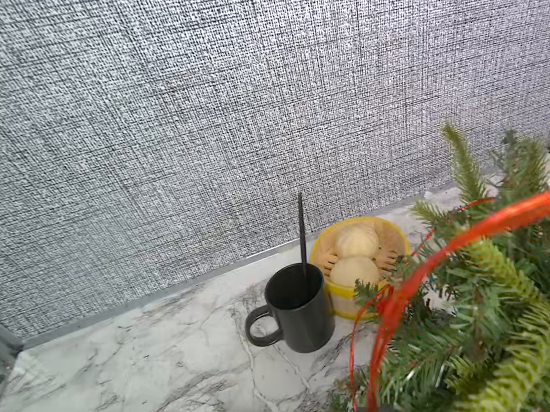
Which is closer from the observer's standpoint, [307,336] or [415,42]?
[307,336]

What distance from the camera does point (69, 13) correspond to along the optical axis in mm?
492

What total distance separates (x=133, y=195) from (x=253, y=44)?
29.2cm

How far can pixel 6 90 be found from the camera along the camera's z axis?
20.79 inches

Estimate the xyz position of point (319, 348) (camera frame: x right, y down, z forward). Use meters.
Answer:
(0.065, 0.192, 0.461)

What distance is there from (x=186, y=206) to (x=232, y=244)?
4.25 inches

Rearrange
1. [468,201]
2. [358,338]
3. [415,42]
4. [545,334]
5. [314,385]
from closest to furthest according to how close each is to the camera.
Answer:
[545,334] → [468,201] → [314,385] → [358,338] → [415,42]

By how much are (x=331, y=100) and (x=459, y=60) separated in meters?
0.259

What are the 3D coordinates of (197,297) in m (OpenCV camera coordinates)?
(-0.121, 0.149, 0.609)

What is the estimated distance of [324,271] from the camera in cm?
53.4

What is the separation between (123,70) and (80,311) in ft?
1.263

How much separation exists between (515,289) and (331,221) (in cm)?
57.6

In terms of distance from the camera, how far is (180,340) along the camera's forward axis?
1.798ft

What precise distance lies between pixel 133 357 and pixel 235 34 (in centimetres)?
46.5

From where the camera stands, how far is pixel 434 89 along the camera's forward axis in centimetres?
59.6

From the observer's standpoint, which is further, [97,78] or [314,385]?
[97,78]

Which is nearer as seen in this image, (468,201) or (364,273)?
(468,201)

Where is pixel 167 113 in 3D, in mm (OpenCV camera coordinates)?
(-145, -123, 557)

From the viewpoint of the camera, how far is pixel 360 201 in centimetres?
68.4

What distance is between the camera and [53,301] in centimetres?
67.9

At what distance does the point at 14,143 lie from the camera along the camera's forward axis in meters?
0.558

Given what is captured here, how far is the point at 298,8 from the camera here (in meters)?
0.512

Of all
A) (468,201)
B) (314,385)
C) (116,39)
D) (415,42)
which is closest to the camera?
(468,201)
